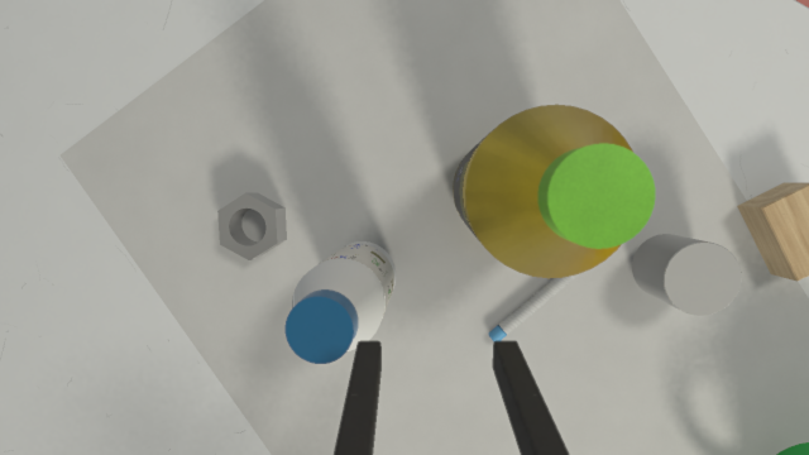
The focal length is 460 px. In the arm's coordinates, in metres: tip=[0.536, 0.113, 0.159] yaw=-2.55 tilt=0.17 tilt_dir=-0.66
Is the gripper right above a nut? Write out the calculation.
Nut: pixel (237, 234)
Where the gripper would land: (435, 273)
Offset right in the picture ≈ -0.133 m
Offset up in the picture ≈ 0.028 m
Picture right, in the arm's axes = (cos(yaw), sin(yaw)) = (cos(-2.55), sin(-2.55)) = (-0.830, -0.558)
Picture up, in the arm's axes = (-sin(yaw), cos(yaw)) = (0.558, -0.830)
Move = offset right × picture right + offset up × picture up = -0.133 × (-0.830, -0.558) + 0.028 × (0.558, -0.830) = (0.126, 0.051) m
New position = tip + move = (0.536, 0.113) + (0.126, 0.051) = (0.662, 0.164) m
Length of the move = √(0.126² + 0.051²) = 0.136 m
Lined up (within 0.02 m)? 0.136 ≥ 0.02, so no
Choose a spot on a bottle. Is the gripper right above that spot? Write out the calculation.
Bottle: pixel (340, 302)
Where the gripper would land: (435, 273)
Offset right in the picture ≈ -0.041 m
Offset up in the picture ≈ 0.011 m, after correcting for the viewing angle (in raw pixels, the point is below the landing spot)
Picture right, in the arm's axes = (cos(yaw), sin(yaw)) = (cos(-2.55), sin(-2.55)) = (-0.830, -0.558)
Picture up, in the arm's axes = (-sin(yaw), cos(yaw)) = (0.558, -0.830)
Move = offset right × picture right + offset up × picture up = -0.041 × (-0.830, -0.558) + 0.011 × (0.558, -0.830) = (0.040, 0.014) m
New position = tip + move = (0.536, 0.113) + (0.040, 0.014) = (0.576, 0.127) m
Length of the move = √(0.040² + 0.014²) = 0.042 m
Lined up (within 0.02 m)? 0.042 ≥ 0.02, so no
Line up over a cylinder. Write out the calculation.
Cylinder: pixel (687, 273)
Where the gripper would land: (435, 273)
Offset right in the picture ≈ 0.143 m
Offset up in the picture ≈ 0.009 m
Picture right, in the arm's axes = (cos(yaw), sin(yaw)) = (cos(-2.55), sin(-2.55)) = (-0.830, -0.558)
Picture up, in the arm's axes = (-sin(yaw), cos(yaw)) = (0.558, -0.830)
Move = offset right × picture right + offset up × picture up = 0.143 × (-0.830, -0.558) + 0.009 × (0.558, -0.830) = (-0.114, -0.087) m
New position = tip + move = (0.536, 0.113) + (-0.114, -0.087) = (0.422, 0.026) m
Length of the move = √((-0.114)² + (-0.087)²) = 0.143 m
Lined up to begin with (within 0.02 m)? 0.143 ≥ 0.02, so no
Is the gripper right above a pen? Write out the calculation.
Pen: pixel (530, 307)
Where the gripper would land: (435, 273)
Offset right in the picture ≈ 0.063 m
Offset up in the picture ≈ -0.022 m
Picture right, in the arm's axes = (cos(yaw), sin(yaw)) = (cos(-2.55), sin(-2.55)) = (-0.830, -0.558)
Picture up, in the arm's axes = (-sin(yaw), cos(yaw)) = (0.558, -0.830)
Move = offset right × picture right + offset up × picture up = 0.063 × (-0.830, -0.558) + (-0.022) × (0.558, -0.830) = (-0.065, -0.017) m
New position = tip + move = (0.536, 0.113) + (-0.065, -0.017) = (0.471, 0.096) m
Length of the move = √((-0.065)² + (-0.017)²) = 0.067 m
Lined up (within 0.02 m)? 0.067 ≥ 0.02, so no
